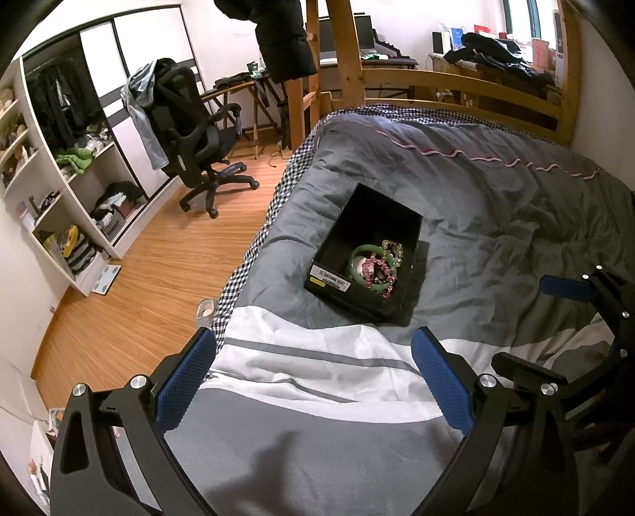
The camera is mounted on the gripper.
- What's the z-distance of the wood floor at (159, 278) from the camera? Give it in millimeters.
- 1234mm
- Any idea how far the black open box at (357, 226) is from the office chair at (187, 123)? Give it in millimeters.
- 1321mm
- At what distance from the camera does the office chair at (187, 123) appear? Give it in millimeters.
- 1108mm
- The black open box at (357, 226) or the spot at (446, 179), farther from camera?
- the spot at (446, 179)
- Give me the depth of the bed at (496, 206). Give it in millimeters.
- 400mm
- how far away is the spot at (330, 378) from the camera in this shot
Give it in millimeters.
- 247mm
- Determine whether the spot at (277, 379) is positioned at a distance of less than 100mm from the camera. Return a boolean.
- false
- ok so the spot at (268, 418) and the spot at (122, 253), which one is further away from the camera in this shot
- the spot at (122, 253)
